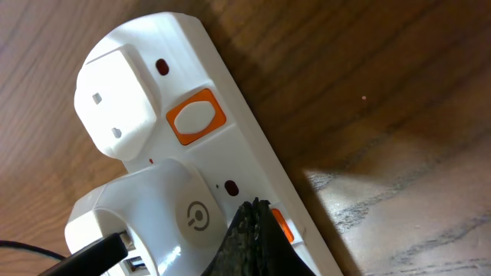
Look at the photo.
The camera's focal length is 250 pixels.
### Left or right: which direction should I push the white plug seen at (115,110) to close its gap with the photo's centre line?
right

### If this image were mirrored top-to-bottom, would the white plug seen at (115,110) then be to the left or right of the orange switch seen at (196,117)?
left

